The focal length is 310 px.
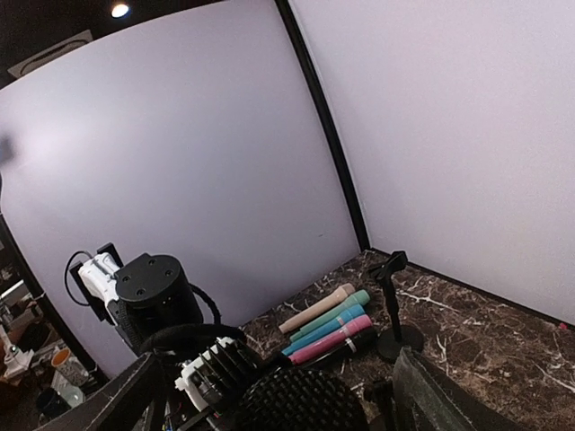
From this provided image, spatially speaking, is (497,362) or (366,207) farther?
(366,207)

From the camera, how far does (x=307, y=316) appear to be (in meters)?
0.799

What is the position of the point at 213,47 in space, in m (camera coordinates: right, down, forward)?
(-0.189, -0.484, 0.778)

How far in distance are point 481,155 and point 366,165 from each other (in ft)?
1.342

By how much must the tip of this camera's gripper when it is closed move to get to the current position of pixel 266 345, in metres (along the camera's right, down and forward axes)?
(-0.035, 0.296, 0.689)

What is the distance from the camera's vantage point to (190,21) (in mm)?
735

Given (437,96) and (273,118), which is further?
(273,118)

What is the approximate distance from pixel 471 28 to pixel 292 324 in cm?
80.4

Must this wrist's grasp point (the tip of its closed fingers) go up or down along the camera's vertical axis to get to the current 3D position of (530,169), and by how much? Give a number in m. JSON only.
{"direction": "up", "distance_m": 0.140}

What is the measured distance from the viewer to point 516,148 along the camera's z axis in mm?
454

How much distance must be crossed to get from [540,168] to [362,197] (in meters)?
0.621

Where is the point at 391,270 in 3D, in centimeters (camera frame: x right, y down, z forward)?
(20.7, 10.1, 53.8)

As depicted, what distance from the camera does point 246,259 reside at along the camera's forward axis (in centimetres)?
93.0

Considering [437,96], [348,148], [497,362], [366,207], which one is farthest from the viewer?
[366,207]

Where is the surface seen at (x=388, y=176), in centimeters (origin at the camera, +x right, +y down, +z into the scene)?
(31.3, -11.4, 84.2)

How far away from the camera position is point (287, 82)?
895mm

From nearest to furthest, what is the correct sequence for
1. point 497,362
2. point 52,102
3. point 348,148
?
point 497,362 → point 52,102 → point 348,148

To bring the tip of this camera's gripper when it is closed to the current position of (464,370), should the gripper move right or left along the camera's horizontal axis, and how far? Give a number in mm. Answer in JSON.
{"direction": "right", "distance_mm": 365}

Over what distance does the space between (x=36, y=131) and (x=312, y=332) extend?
88.9 cm

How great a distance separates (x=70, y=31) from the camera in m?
2.110

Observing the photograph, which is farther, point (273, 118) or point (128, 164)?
point (273, 118)

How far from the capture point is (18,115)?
22.78 inches

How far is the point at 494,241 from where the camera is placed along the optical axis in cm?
58.6

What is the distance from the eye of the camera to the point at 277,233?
3.157ft

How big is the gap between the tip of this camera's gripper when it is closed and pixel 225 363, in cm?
5.4

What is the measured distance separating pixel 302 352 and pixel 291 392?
666mm

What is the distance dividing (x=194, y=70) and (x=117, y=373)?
95.0 cm
